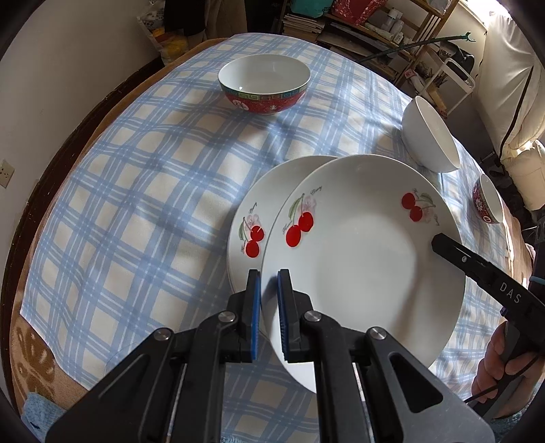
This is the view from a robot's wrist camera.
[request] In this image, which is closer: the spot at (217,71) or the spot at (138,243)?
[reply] the spot at (138,243)
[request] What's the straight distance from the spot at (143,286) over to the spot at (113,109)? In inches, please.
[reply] approximately 16.1 in
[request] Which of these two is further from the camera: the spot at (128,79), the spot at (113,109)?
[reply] the spot at (128,79)
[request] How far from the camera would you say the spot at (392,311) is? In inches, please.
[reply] approximately 5.6 in
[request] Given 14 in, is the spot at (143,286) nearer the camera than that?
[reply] yes
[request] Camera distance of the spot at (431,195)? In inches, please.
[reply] approximately 5.7 in
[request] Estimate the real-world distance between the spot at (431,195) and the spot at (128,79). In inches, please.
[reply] approximately 48.6 in
